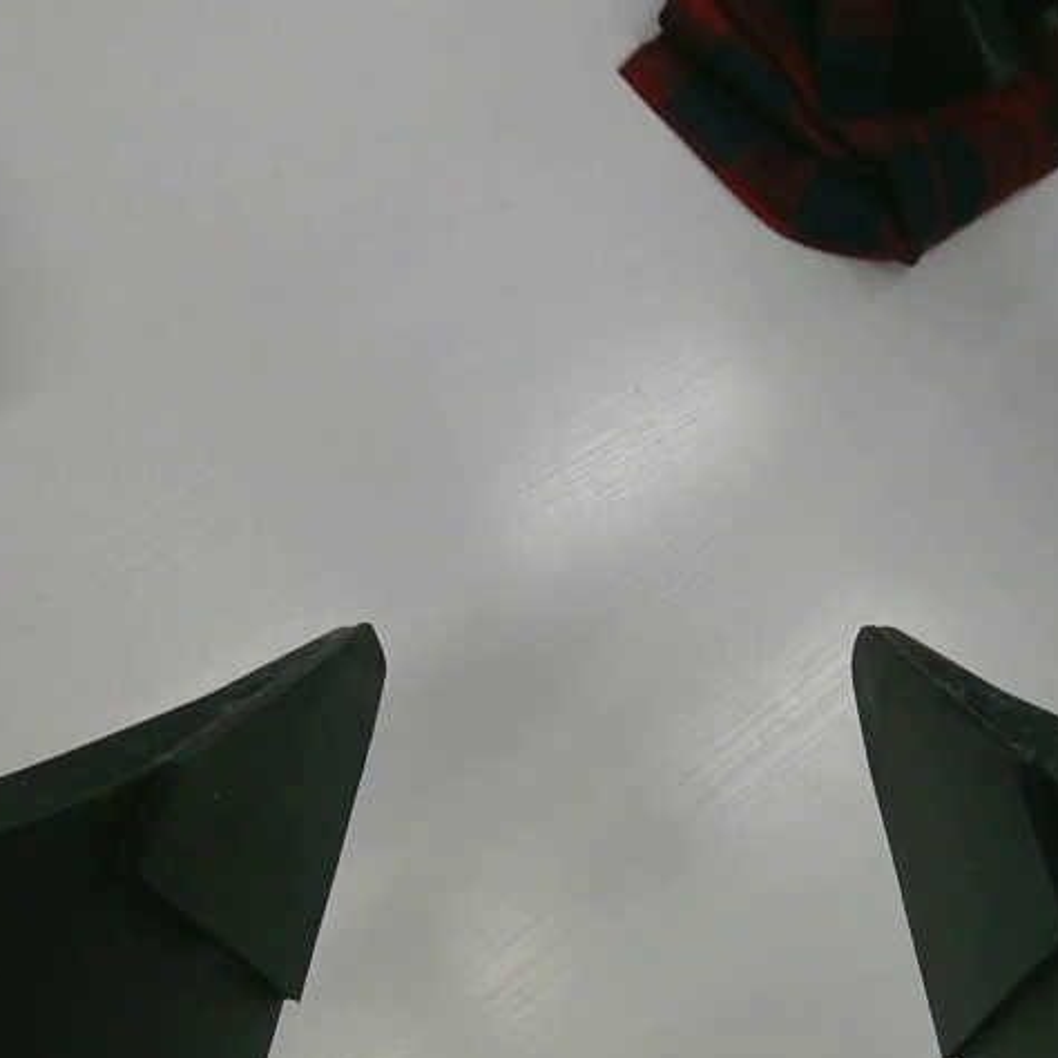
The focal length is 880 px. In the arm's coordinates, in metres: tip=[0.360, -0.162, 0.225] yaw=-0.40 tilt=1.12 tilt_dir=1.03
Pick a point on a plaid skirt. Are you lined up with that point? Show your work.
Plaid skirt: at (889, 114)
Going straight down, the gripper lands at: (490, 696)
Error right in the picture ≈ 0.180 m
Error up in the picture ≈ 0.276 m
Picture right, in the arm's axes = (cos(yaw), sin(yaw)) = (cos(-0.40), sin(-0.40)) = (0.921, -0.389)
Picture up, in the arm's axes = (-sin(yaw), cos(yaw)) = (0.389, 0.921)
Move = error right * picture right + error up * picture up = 0.180 * (0.921, -0.389) + 0.276 * (0.389, 0.921) = (0.273, 0.184) m
Target = tip + move = (0.360, -0.162) + (0.273, 0.184) = (0.633, 0.022) m
Length of the move = sqrt(0.273^2 + 0.184^2) = 0.329 m
Lined up (within 0.02 m)? 0.329 >= 0.02, so no
